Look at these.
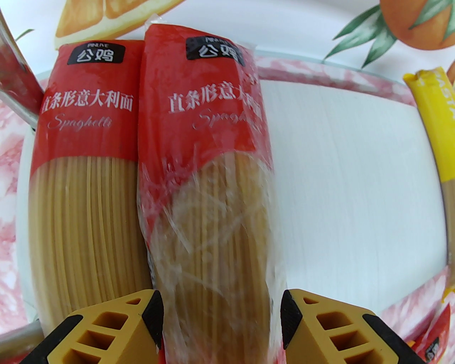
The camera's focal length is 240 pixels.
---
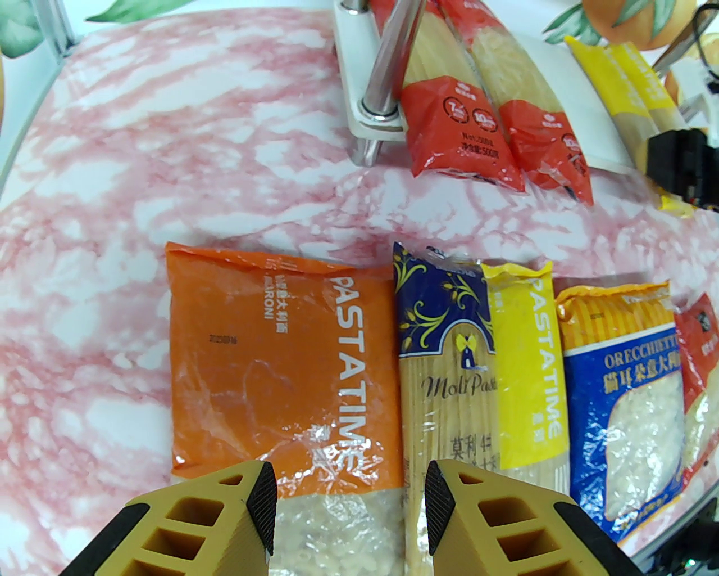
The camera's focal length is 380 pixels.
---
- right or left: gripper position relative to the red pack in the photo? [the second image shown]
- Left.
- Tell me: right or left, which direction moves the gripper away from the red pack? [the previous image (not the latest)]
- Right.
